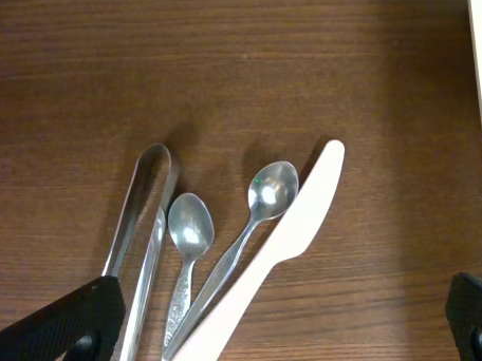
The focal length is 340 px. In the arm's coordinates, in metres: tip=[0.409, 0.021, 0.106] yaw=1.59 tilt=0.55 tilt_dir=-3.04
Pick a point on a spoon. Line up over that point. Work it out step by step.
Spoon: at (191, 225)
Spot straight below the gripper: (294, 245)
Error right in the picture: about -0.058 m
Error up in the picture: about 0.012 m
Picture right, in the arm's axes = (cos(yaw), sin(yaw)) = (cos(1.59), sin(1.59)) = (-0.019, 1.000)
Picture up, in the arm's axes = (-sin(yaw), cos(yaw)) = (-1.000, -0.019)
Move = error right * picture right + error up * picture up = -0.058 * (-0.019, 1.000) + 0.012 * (-1.000, -0.019) = (-0.011, -0.058) m
New position = tip + move = (0.409, 0.021) + (-0.011, -0.058) = (0.398, -0.037) m
Distance to move = sqrt((-0.011)^2 + (-0.058)^2) = 0.059 m
Already lined up (within 0.02 m)? 0.059 >= 0.02, so no
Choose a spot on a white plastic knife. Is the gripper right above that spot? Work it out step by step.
White plastic knife: at (294, 232)
Spot straight below the gripper: (294, 245)
Error right in the picture: about 0.000 m
Error up in the picture: about 0.007 m
Picture right, in the arm's axes = (cos(yaw), sin(yaw)) = (cos(1.59), sin(1.59)) = (-0.019, 1.000)
Picture up, in the arm's axes = (-sin(yaw), cos(yaw)) = (-1.000, -0.019)
Move = error right * picture right + error up * picture up = 0.000 * (-0.019, 1.000) + 0.007 * (-1.000, -0.019) = (-0.007, 0.000) m
New position = tip + move = (0.409, 0.021) + (-0.007, 0.000) = (0.402, 0.021) m
Distance to move = sqrt((-0.007)^2 + 0.000^2) = 0.007 m
Lined up (within 0.02 m)? 0.007 < 0.02, so yes
